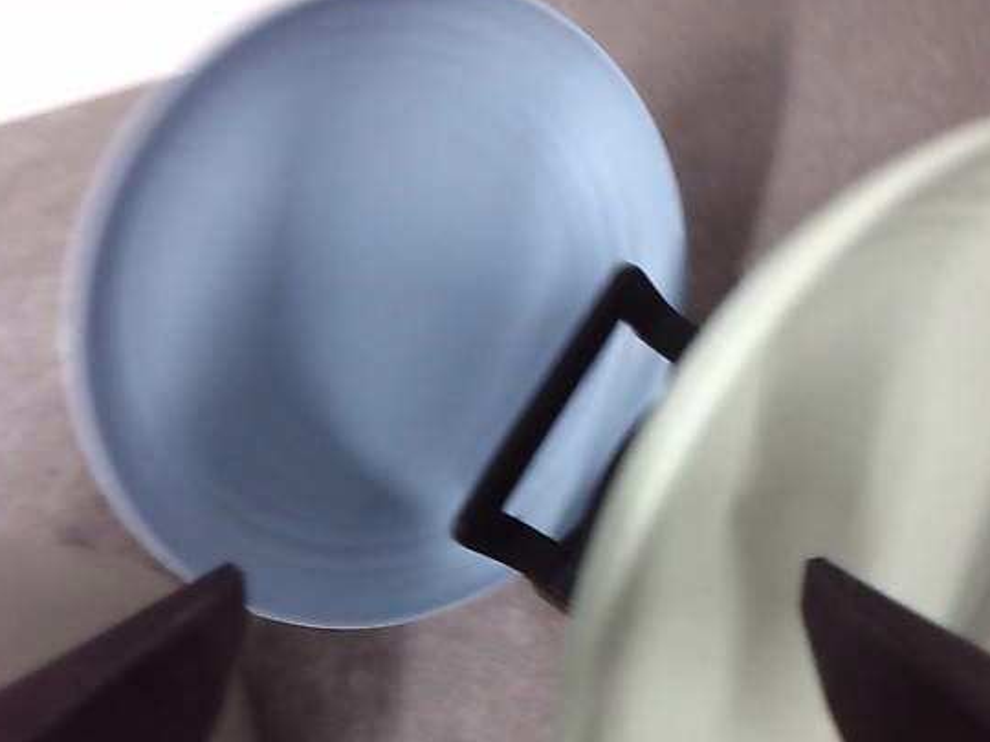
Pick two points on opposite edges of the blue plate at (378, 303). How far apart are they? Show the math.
Real size ≈ 19.3 cm
Opposite edges: (180, 574), (535, 0)
Size in pixels = √((535 - 180)² + (574 - 0)²) = 675 px
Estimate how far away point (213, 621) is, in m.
0.10
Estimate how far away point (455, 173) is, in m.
0.27
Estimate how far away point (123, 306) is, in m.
0.22
